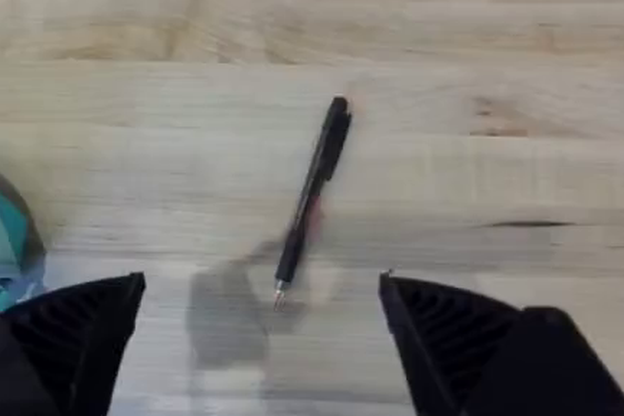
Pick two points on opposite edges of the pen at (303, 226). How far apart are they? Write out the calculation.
Actual size ≈ 14.3 cm
Edge pixels: (279, 303), (344, 99)
Size in pixels = √((344 − 279)² + (303 − 99)²) = 214 px
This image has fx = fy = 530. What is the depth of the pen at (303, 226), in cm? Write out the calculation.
Distance = focal length × actual size ÷ size in pixels = 530 × 14.3 ÷ 214 = 35.4 cm
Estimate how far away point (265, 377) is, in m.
0.353
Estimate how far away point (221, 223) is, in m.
0.359
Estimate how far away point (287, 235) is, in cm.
35.2
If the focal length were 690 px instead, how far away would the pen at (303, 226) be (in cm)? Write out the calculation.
Distance = focal length × actual size ÷ size in pixels = 690 × 14.3 ÷ 214 = 46.1 cm
